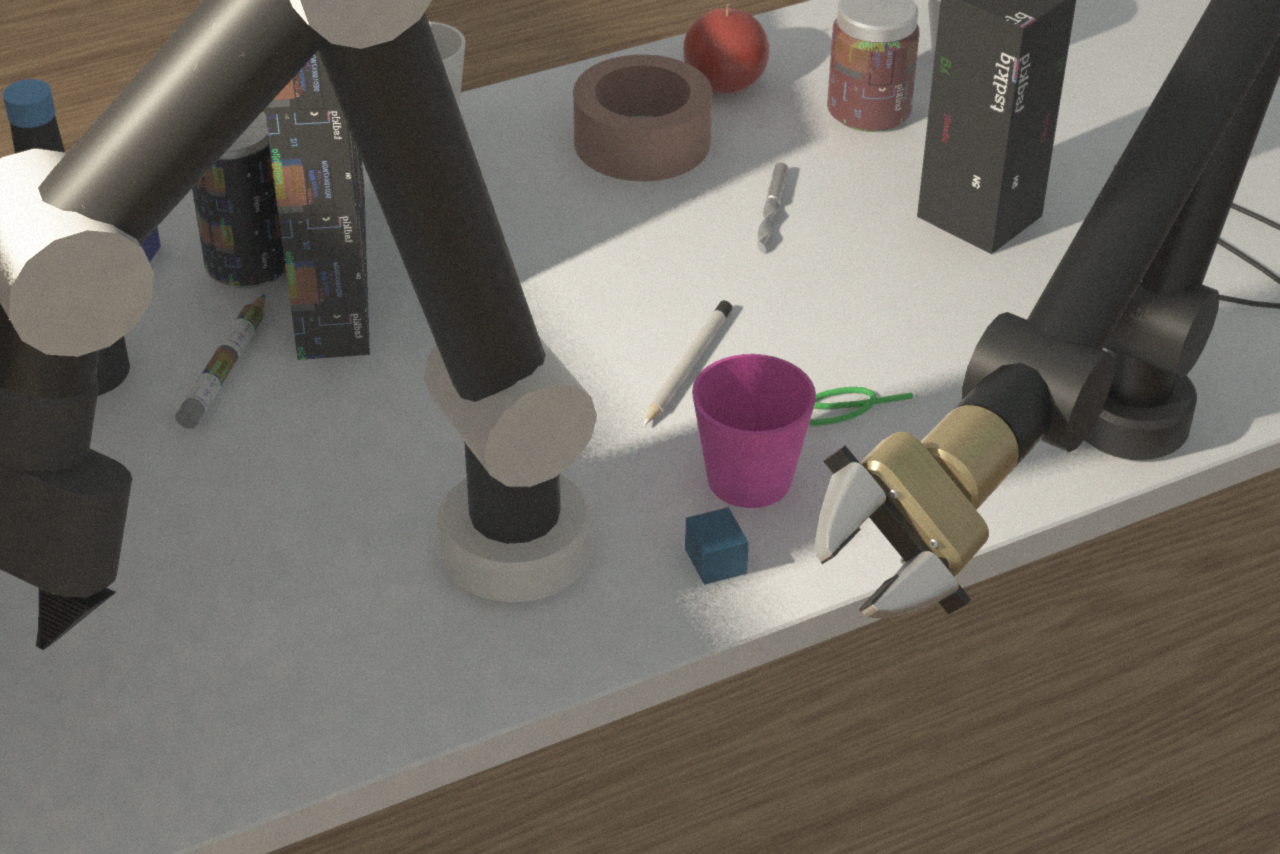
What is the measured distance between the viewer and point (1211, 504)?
2.299m

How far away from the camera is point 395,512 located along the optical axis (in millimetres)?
1414

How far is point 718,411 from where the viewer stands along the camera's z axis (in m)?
1.430

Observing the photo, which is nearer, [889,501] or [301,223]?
[889,501]

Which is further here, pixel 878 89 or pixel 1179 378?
pixel 878 89

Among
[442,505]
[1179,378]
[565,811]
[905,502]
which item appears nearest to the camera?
[905,502]

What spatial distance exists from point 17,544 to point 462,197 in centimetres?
30.0

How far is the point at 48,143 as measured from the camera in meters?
1.381

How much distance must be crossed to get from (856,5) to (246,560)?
0.680 meters

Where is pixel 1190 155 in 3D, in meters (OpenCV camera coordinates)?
(0.327, -0.161, 1.282)

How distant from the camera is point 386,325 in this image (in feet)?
5.121

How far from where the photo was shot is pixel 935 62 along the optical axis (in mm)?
1570

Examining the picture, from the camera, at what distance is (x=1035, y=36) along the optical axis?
1.517 m

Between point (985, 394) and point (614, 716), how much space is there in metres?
0.304

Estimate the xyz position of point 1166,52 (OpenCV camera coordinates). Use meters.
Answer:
(0.450, -0.320, 1.845)

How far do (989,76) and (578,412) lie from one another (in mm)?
457

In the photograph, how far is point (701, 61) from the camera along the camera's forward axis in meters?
1.756
